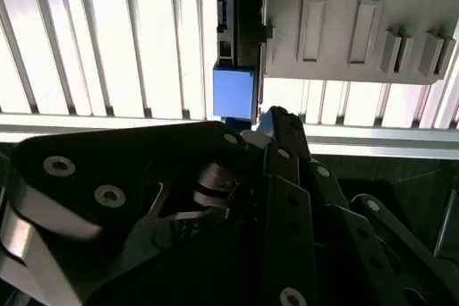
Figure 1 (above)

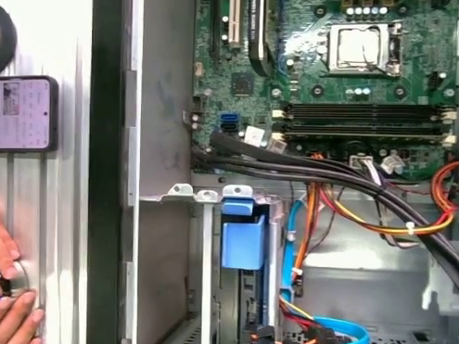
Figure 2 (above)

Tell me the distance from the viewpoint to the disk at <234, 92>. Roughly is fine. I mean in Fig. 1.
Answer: 18 cm.
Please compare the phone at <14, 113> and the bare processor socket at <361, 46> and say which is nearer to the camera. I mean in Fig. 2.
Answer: The bare processor socket.
